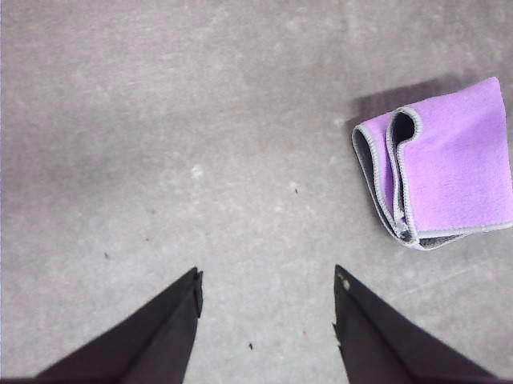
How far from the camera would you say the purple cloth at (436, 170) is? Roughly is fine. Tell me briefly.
Close to 0.32 m.
